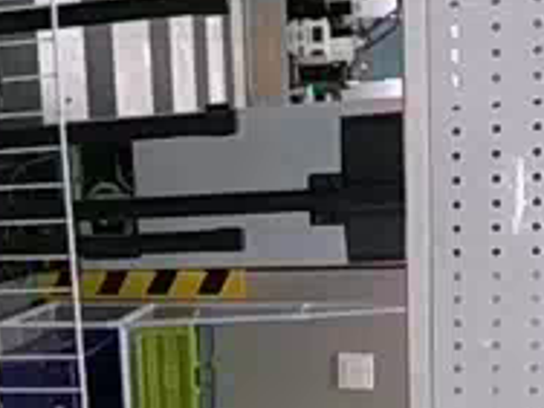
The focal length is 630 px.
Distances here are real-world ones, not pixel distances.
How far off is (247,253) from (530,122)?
1801 millimetres

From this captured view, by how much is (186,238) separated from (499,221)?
1316 mm

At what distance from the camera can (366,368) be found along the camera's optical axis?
82.14 inches

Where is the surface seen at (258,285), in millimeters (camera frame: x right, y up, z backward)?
(-48, -282, -2158)

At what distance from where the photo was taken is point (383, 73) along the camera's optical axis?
6.382 meters

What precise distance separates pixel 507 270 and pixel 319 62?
6.074m

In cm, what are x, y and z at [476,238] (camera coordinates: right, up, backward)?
(13.4, -2.3, -41.8)

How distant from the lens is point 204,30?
10.491 feet

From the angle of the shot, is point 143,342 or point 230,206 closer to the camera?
point 230,206

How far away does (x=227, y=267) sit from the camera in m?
2.185

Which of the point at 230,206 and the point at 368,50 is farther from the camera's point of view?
the point at 368,50

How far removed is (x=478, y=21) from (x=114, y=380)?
183.6 centimetres

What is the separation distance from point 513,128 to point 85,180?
1993 mm

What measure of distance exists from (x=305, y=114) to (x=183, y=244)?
71.2 centimetres

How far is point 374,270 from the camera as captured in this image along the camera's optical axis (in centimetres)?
210.5

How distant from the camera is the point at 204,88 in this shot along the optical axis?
121.72 inches

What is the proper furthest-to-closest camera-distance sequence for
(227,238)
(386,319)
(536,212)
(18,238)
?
(386,319) > (18,238) > (227,238) > (536,212)

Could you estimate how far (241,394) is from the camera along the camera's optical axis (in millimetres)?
2175

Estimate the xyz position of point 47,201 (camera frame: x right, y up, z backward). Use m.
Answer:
(-0.696, 0.008, -1.917)

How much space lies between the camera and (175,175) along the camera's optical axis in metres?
2.220

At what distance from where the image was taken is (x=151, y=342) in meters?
1.890

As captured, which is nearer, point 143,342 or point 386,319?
point 143,342

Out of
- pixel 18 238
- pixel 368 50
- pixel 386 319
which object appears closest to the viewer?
pixel 18 238
